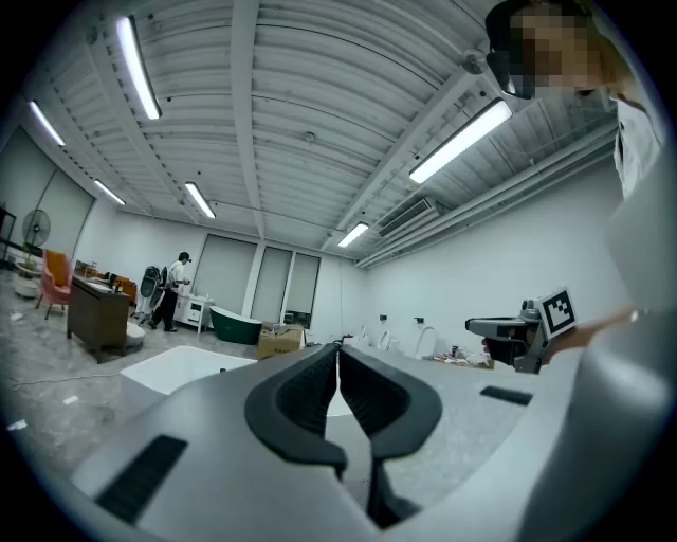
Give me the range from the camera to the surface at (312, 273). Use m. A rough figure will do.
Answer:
4.86 meters.
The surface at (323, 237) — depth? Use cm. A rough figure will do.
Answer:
423 centimeters.
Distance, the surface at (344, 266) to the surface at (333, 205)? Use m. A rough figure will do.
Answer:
2.56 meters.
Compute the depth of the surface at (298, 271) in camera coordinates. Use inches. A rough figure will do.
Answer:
186 inches.
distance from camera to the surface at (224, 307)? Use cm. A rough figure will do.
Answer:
368 centimeters.
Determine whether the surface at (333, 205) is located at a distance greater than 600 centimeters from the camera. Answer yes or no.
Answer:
No.
